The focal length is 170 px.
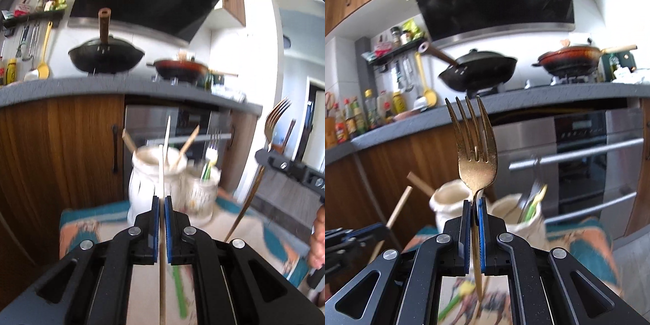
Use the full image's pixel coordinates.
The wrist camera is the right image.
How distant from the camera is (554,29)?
77.0 cm

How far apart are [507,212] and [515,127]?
0.871ft

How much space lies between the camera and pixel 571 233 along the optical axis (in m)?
0.299

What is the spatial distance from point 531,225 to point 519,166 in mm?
252

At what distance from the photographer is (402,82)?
2.901 feet

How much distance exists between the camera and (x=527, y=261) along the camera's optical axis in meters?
0.063

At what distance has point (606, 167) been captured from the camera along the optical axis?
0.489 metres

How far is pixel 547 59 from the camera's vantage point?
2.030 feet

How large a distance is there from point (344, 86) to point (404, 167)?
79.4 centimetres

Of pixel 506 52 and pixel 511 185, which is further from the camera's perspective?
pixel 506 52

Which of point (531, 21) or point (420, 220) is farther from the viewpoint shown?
point (531, 21)

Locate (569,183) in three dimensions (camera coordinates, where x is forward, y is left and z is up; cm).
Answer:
(51.3, -26.7, -6.8)

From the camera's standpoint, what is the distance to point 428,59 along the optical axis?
883 millimetres

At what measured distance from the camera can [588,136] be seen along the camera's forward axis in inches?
18.09

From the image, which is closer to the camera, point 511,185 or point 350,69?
point 511,185

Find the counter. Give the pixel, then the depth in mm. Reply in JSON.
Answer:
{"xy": [559, 95], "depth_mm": 399}

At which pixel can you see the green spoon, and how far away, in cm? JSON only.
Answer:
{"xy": [456, 299], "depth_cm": 21.5}

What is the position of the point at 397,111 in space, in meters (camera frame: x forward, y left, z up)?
(0.919, 0.543, 0.316)

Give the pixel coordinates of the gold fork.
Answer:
(476, 157)

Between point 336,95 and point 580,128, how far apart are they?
1.213 m
